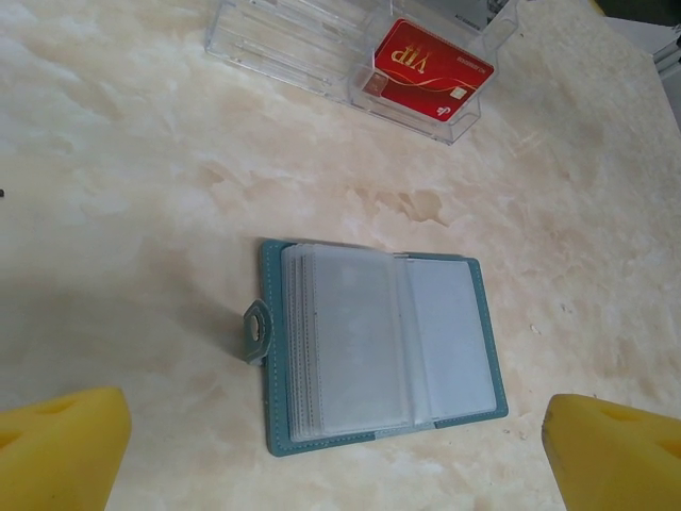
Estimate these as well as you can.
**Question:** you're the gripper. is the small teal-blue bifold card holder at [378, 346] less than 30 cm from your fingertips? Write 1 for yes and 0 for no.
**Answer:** 1

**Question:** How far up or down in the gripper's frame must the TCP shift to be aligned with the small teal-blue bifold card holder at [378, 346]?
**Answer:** down 6.9 cm

